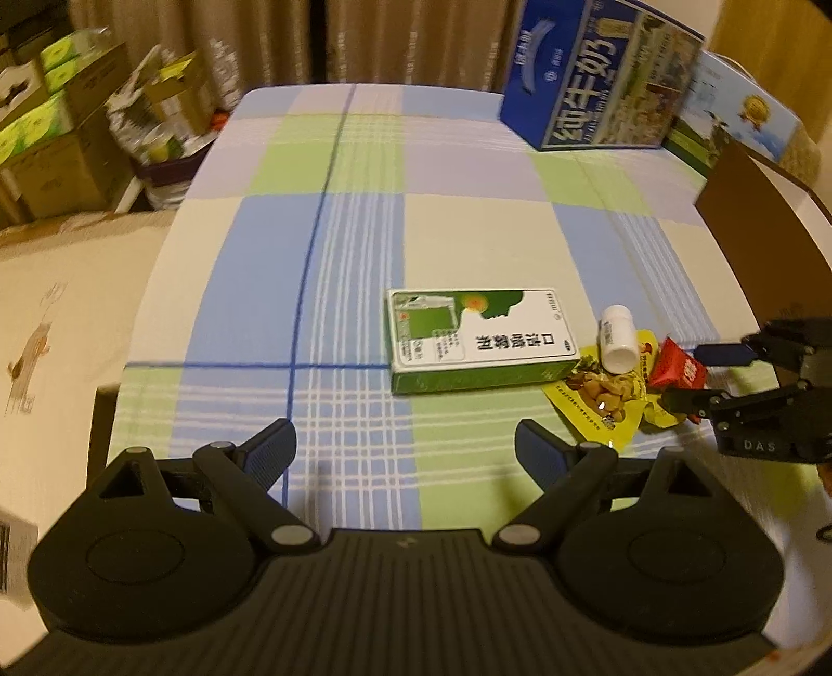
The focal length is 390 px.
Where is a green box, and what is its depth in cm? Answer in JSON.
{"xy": [449, 339], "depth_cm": 21.8}
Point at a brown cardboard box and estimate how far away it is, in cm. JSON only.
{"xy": [180, 97], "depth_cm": 67.2}
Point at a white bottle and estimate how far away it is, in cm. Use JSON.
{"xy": [619, 341], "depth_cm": 23.0}
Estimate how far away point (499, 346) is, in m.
0.219
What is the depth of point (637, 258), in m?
0.324
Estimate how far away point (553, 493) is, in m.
0.073
